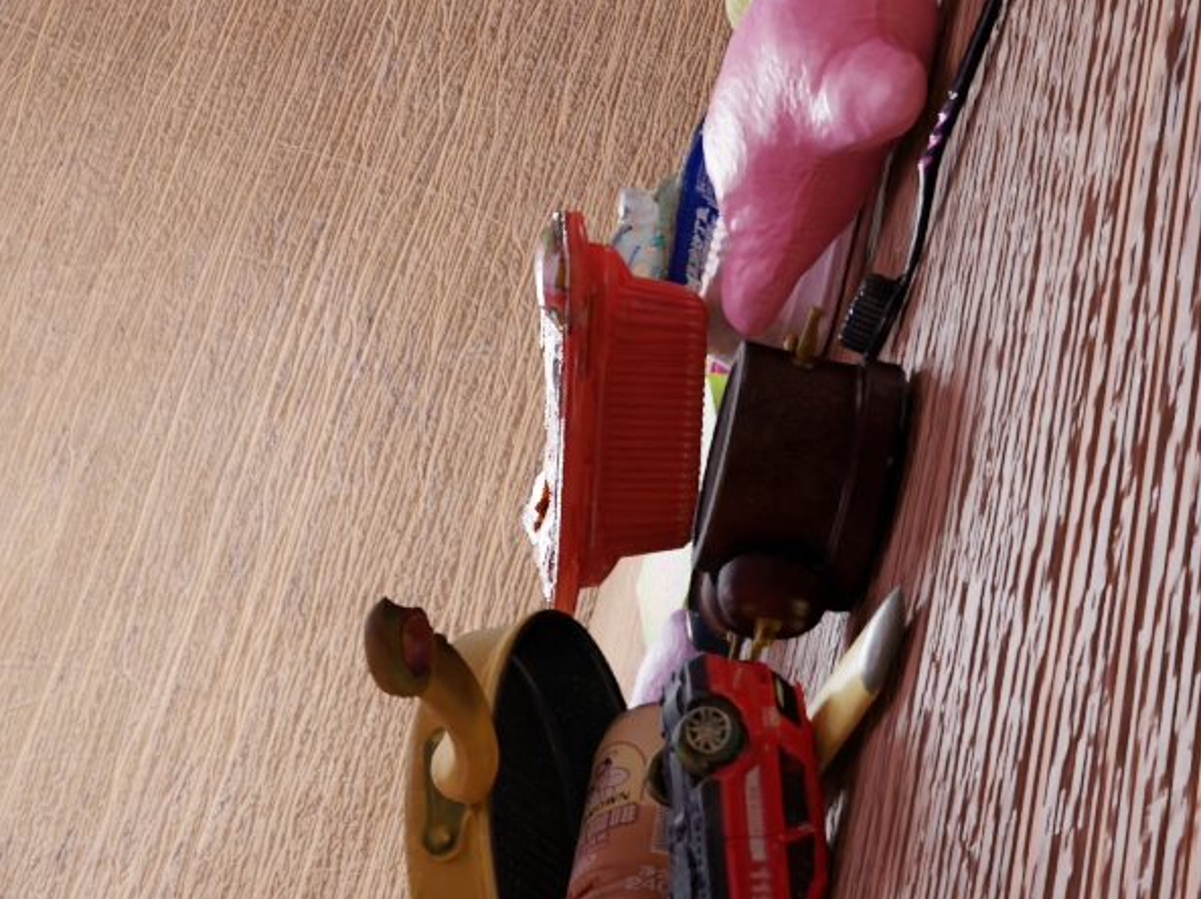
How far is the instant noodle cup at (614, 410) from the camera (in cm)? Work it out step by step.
Edges: (581, 215), (563, 612)
Physical span ≈ 18.7 cm
Span in the image = √((581 - 563)² + (612 - 215)²) = 397 px
Focal length ≈ 1860 px
Distance = focal length · physical span / span in the image = 1860 · 18.7 / 397 = 87.6 cm
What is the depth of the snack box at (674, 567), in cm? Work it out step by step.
Edges: (707, 375), (653, 642)
Physical span ≈ 14.3 cm
Span in the image = √((707 - 653)² + (642 - 375)²) = 272 px
Distance = focal length · physical span / span in the image = 1860 · 14.3 / 272 = 97.8 cm
